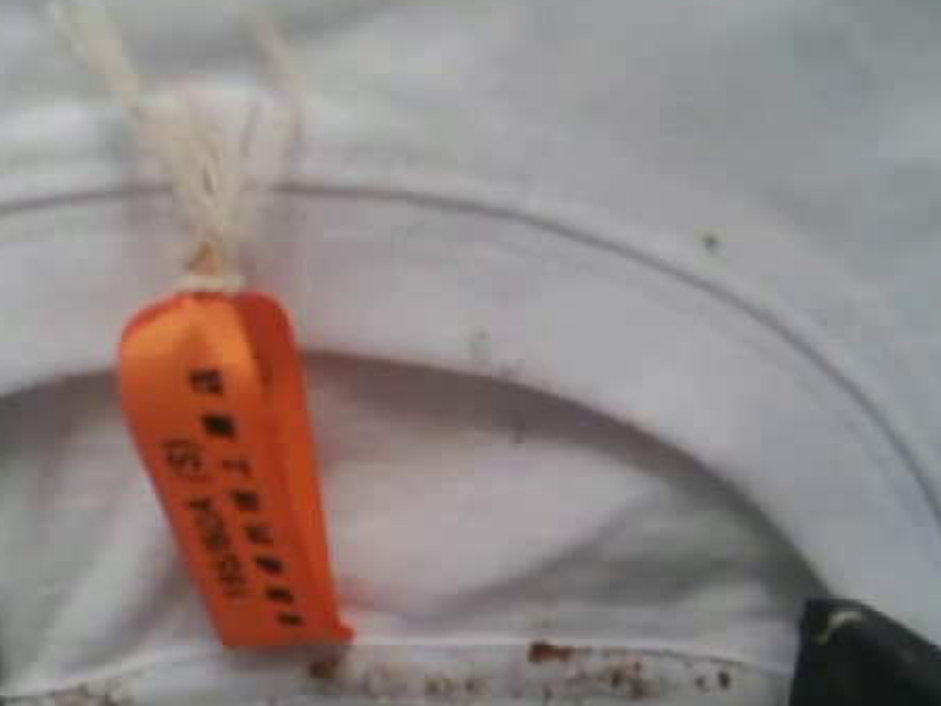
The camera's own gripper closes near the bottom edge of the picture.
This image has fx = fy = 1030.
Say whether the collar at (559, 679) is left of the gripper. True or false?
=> false
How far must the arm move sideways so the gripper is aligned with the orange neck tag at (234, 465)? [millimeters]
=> 17 mm left
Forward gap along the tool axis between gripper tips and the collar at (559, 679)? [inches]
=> 0.6 in
